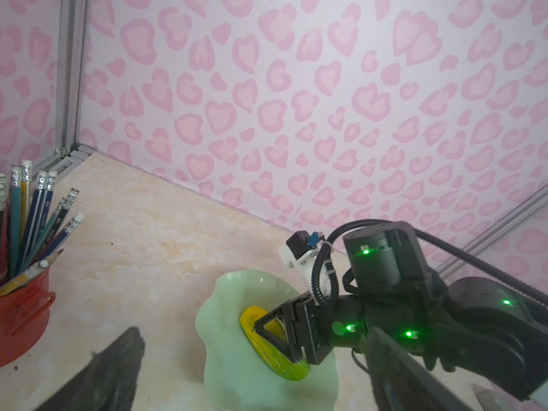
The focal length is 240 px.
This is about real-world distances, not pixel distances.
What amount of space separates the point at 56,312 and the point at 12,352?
2.38 inches

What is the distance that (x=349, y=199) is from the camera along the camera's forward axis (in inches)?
27.82

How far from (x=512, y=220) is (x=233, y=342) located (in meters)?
0.891

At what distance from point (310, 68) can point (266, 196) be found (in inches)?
12.13

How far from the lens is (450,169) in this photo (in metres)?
0.693

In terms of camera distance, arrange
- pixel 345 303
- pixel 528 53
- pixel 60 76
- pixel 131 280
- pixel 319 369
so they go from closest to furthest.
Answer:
pixel 345 303 → pixel 131 280 → pixel 319 369 → pixel 60 76 → pixel 528 53

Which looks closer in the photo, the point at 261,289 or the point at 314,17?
the point at 261,289

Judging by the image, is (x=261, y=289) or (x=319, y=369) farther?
(x=261, y=289)

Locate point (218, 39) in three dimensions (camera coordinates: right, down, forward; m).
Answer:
(-0.112, -0.310, 0.461)

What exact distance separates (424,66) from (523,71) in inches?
9.04

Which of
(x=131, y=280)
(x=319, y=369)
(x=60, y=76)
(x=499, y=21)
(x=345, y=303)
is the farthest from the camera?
(x=499, y=21)

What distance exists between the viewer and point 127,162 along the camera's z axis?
22.10 inches

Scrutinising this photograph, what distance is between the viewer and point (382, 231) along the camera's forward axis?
0.247 meters

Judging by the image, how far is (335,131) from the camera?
59.4 centimetres

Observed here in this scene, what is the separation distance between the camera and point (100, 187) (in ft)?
1.451

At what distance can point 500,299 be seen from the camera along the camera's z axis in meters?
0.220

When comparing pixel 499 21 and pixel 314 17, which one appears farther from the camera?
pixel 499 21

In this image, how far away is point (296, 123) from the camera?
57.1cm

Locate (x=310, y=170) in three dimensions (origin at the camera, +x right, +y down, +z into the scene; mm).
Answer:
(92, -88, 640)

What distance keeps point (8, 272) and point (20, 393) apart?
0.114 metres

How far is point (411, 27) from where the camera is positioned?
1.654 ft

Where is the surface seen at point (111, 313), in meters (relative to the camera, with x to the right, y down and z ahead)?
(-0.223, 0.138, 0.302)

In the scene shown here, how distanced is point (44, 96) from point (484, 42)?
893mm
